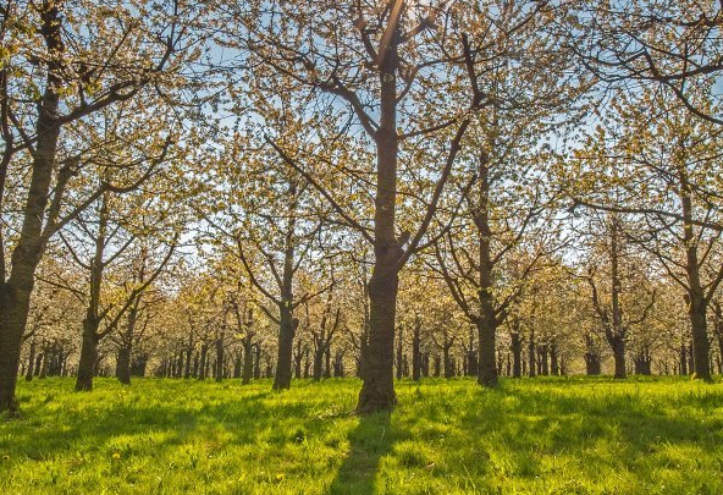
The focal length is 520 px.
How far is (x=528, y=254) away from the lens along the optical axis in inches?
919

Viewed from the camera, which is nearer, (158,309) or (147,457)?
(147,457)

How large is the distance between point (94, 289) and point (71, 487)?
1844 cm

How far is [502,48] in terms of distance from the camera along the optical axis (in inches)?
393

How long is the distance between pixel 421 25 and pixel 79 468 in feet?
31.2

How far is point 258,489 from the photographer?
551cm

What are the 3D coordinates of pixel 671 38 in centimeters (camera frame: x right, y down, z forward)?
(403, -269, 662)

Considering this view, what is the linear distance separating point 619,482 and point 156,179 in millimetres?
13620

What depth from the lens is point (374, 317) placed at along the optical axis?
11227mm

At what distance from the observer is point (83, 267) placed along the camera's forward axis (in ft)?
73.6

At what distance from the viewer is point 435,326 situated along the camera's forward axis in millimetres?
45354

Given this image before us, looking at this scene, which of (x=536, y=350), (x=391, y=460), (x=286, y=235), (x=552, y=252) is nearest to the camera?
(x=391, y=460)

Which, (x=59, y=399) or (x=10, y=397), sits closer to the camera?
(x=10, y=397)

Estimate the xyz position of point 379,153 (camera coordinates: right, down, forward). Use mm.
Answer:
(461, -2091, 11985)

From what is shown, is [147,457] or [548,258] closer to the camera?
[147,457]

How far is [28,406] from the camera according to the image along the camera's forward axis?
1370cm

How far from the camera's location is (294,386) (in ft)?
67.8

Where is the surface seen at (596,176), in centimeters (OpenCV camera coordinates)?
(534, -158, 1148)

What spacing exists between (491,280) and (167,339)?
55.2 metres

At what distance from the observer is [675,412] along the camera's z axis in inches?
325

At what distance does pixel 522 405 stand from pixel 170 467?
6.56 meters

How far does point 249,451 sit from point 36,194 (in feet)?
29.5

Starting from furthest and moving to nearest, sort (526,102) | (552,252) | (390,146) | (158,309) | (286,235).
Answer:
(158,309) > (552,252) > (286,235) > (390,146) > (526,102)
